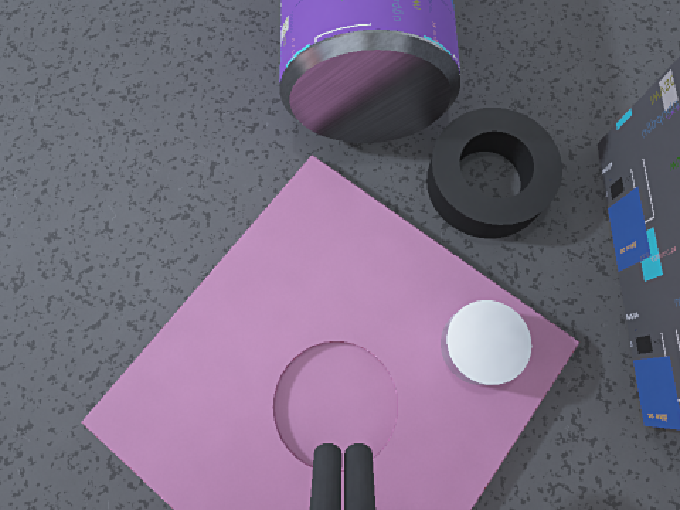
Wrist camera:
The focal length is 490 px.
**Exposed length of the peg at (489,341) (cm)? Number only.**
1.6

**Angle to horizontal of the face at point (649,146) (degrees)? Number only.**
90

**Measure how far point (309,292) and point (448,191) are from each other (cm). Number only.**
7.4

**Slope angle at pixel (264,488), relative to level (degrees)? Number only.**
0

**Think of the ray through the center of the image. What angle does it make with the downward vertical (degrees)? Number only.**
16

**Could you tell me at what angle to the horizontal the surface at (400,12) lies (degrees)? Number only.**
17

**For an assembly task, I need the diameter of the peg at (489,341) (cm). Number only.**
3.2

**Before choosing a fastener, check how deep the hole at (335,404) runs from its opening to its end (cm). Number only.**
0.4

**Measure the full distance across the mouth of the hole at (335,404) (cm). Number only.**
5.1

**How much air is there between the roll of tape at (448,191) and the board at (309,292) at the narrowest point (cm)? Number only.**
1.3

